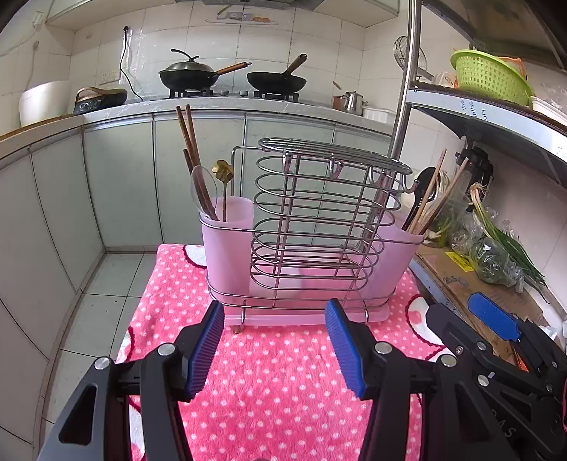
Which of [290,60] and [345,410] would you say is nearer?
[345,410]

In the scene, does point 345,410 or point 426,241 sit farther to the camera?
point 426,241

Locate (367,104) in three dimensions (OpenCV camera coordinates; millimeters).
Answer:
(518, -787, 1222)

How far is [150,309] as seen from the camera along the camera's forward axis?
0.939ft

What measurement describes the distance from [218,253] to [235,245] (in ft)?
0.074

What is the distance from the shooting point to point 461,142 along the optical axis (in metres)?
0.666

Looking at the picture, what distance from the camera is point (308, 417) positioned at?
19.9cm

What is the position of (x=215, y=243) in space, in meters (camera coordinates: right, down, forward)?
(-0.072, 0.013, 0.238)

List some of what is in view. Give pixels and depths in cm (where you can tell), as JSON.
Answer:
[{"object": "wire utensil rack", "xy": [315, 220]}, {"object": "pink dotted cloth", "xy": [278, 386], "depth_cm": 23.1}]

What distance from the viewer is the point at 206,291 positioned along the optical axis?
0.348m

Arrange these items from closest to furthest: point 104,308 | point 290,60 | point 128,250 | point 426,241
point 426,241
point 104,308
point 128,250
point 290,60

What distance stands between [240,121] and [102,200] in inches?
30.16

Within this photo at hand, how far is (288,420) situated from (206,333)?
203 millimetres

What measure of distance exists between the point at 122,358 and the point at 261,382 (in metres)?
0.182

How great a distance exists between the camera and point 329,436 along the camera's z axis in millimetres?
177

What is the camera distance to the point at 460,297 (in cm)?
35.8

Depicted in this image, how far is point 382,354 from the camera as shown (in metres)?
0.070

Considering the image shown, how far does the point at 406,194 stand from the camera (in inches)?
20.83
